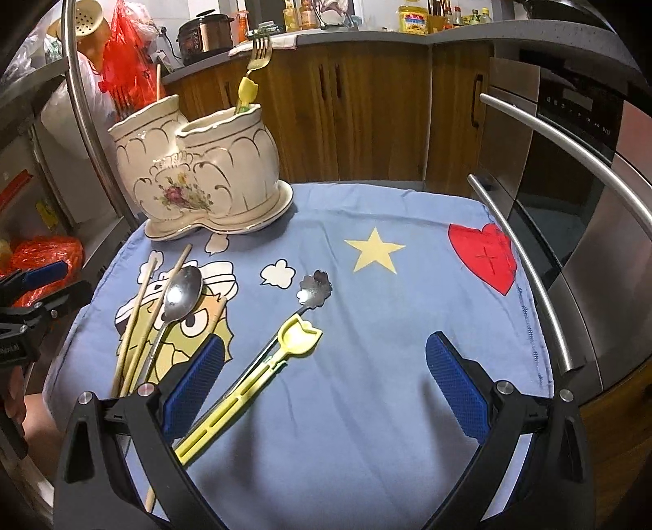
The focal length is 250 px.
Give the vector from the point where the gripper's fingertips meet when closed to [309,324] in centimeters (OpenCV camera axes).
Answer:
(-1.0, 0.2, 3.5)

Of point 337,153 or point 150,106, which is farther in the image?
point 337,153

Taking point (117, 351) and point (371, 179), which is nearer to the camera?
point (117, 351)

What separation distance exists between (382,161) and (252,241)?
99.0 cm

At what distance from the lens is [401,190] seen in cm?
26.8

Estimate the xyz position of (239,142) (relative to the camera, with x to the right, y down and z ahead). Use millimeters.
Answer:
(-66, -99, 174)

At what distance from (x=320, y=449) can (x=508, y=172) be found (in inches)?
22.18

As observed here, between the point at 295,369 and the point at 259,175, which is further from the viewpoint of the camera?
the point at 259,175

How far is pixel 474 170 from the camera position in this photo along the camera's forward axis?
549mm

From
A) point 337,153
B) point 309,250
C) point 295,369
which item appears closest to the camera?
point 295,369

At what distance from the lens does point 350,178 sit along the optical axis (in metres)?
1.137

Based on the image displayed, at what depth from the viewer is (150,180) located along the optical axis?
0.182 m

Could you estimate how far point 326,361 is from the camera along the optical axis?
148 millimetres

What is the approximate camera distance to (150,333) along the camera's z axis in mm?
172

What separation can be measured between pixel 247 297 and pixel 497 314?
19.2cm

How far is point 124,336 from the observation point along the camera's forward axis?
0.165m

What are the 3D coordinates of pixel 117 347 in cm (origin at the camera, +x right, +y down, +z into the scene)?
(-18.5, 7.3, 16.1)

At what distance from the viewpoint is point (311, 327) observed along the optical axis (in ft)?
0.533

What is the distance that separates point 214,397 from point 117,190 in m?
0.542

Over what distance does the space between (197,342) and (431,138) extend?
3.535ft

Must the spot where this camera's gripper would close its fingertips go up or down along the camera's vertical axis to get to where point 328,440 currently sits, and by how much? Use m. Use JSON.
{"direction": "down", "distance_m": 0.058}

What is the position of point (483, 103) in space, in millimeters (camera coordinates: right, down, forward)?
(390, -398, 418)

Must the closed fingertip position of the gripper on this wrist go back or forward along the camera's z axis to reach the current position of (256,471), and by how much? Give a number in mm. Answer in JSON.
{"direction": "back", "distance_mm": 27}

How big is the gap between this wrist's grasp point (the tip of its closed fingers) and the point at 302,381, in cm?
3.6

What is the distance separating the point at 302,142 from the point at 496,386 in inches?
44.41

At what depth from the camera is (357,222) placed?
0.768ft

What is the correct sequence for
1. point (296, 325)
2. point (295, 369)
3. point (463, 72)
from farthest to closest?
point (463, 72) → point (296, 325) → point (295, 369)
